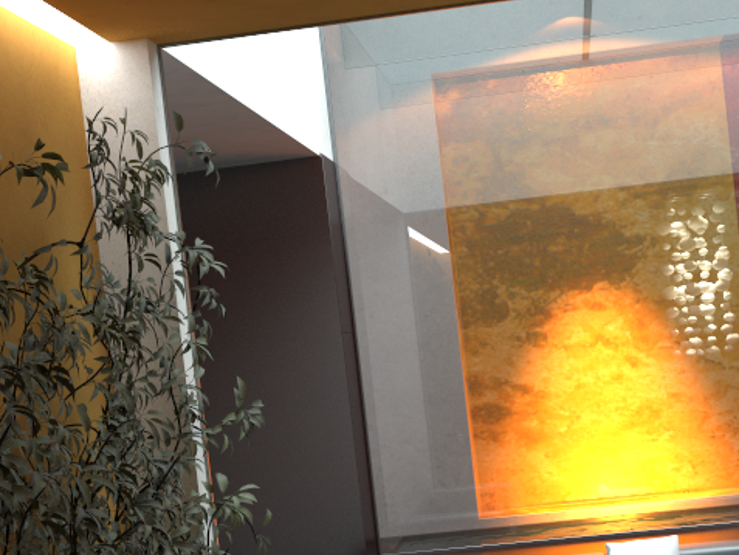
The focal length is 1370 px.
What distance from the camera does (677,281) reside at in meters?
8.06

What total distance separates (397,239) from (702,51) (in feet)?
6.89

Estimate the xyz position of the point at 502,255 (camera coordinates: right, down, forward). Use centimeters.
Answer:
(80, -13, 822)

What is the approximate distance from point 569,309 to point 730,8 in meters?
1.98

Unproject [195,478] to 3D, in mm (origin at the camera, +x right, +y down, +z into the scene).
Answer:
(-592, 686, 4683)

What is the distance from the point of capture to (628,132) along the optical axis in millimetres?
8134

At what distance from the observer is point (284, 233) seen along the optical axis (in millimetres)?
7930

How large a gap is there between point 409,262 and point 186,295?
3.58 meters

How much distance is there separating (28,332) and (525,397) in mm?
5229

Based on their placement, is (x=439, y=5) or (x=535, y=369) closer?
(x=439, y=5)

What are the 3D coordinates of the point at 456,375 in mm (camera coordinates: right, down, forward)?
(523, 592, 8235)

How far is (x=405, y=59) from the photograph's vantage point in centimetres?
835

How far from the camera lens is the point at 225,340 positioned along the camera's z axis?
796cm

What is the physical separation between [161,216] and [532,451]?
401cm

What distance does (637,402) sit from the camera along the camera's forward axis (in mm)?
8069

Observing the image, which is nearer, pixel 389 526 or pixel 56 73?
pixel 56 73

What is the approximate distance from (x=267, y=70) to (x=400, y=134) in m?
1.75

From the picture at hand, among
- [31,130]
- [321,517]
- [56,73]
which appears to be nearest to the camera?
[31,130]

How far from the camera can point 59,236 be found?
4.41m

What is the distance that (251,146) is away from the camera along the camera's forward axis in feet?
24.1

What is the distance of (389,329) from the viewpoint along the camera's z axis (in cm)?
831

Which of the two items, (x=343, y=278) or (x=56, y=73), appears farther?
(x=343, y=278)

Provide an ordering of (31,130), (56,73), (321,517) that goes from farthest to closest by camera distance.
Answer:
(321,517), (56,73), (31,130)
